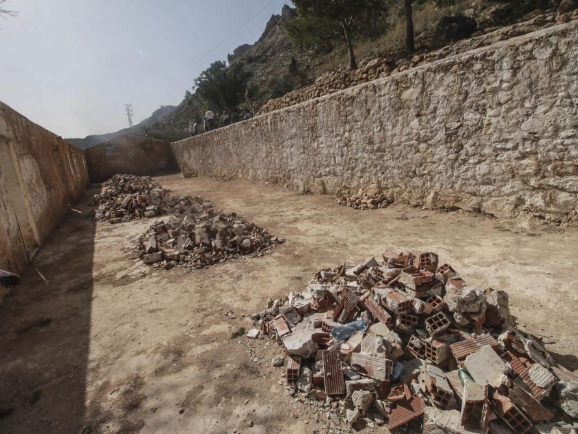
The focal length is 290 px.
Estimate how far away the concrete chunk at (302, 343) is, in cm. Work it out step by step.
Endpoints: (283, 344), (317, 344)
Actual span ≈ 24.7 cm
Span in the image = 317 − 283 = 34 px
Distance = focal length × actual span / span in the image = 290 × 24.7 / 34 = 210.7 cm
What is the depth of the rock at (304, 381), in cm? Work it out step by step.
Endpoints: (309, 369), (300, 391)
Actual span ≈ 15.8 cm
Span in the image = √((309 − 300)² + (391 − 369)²) = 24 px
Distance = focal length × actual span / span in the image = 290 × 15.8 / 24 = 190.9 cm
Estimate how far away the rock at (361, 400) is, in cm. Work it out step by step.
Endpoints: (351, 398), (374, 398)
Actual span ≈ 14.1 cm
Span in the image = 374 − 351 = 23 px
Distance = focal length × actual span / span in the image = 290 × 14.1 / 23 = 177.8 cm
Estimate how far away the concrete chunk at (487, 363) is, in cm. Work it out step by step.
Endpoints: (475, 351), (498, 384)
Actual span ≈ 23.6 cm
Span in the image = √((498 − 475)² + (384 − 351)²) = 40 px
Distance = focal length × actual span / span in the image = 290 × 23.6 / 40 = 171.1 cm
